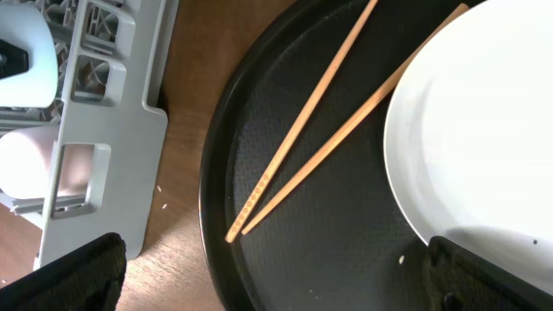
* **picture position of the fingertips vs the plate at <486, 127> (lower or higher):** lower
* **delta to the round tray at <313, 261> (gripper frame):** 32 millimetres to the right; 127 millimetres down; 117 millimetres forward
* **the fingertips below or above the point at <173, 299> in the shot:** above
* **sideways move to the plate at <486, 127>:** 139 millimetres to the right
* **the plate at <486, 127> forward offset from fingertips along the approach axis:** 118 millimetres
